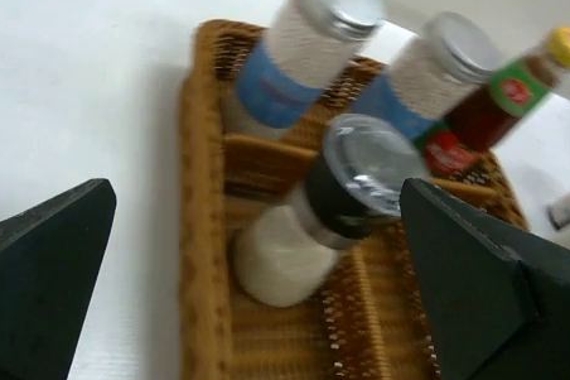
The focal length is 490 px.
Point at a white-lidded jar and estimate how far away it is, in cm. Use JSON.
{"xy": [332, 11], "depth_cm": 29.2}
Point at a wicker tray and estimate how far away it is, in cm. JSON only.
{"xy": [339, 361], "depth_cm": 30.9}
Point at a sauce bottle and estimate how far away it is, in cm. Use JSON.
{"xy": [477, 123], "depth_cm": 38.4}
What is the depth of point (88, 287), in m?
0.132
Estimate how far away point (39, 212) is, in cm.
11.3
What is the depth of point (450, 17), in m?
0.358
